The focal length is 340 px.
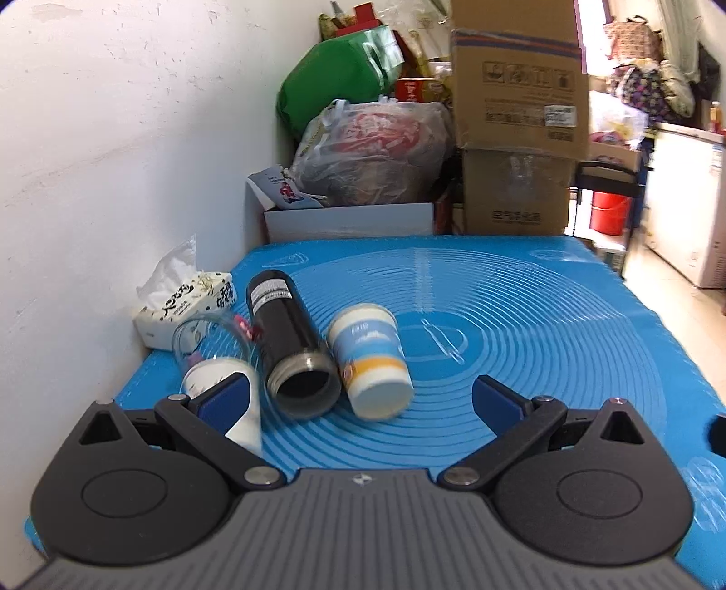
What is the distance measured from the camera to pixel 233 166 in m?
0.598

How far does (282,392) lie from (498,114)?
547 millimetres

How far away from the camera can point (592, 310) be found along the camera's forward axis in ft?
1.210

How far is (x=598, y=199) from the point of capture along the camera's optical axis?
176.6cm

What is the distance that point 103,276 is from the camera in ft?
1.034

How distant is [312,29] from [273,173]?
0.852 metres

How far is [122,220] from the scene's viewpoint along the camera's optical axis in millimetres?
342

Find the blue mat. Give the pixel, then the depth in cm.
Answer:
[522,327], 36.1 cm

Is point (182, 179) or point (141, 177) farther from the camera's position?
point (182, 179)

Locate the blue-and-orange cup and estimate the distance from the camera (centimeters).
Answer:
(370, 359), 26.2 centimeters

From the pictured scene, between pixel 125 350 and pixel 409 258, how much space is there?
0.455 metres

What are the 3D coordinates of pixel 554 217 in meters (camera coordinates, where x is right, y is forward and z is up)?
(0.406, 0.629, 0.169)

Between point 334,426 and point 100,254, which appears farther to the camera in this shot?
point 100,254

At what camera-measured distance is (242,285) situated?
1.749ft

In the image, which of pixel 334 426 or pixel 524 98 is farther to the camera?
pixel 524 98

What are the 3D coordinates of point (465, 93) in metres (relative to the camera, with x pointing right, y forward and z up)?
(0.175, 0.490, 0.351)

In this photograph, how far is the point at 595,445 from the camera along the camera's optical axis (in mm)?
60

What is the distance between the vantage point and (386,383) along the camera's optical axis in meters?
0.250

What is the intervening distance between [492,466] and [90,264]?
41.9 centimetres
